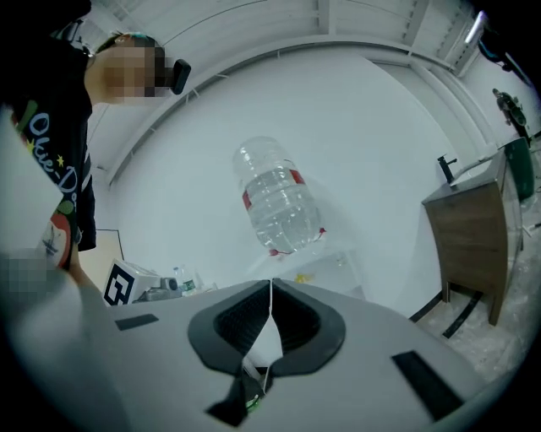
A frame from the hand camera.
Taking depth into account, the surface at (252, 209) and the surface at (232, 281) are 51.1 cm apart.
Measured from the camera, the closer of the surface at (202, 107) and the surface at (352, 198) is the surface at (352, 198).
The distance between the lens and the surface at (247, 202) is 43.2 cm.
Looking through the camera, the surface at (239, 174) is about 45.3 cm away.
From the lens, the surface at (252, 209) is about 41.9 cm away.
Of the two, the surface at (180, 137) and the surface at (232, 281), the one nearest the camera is the surface at (232, 281).
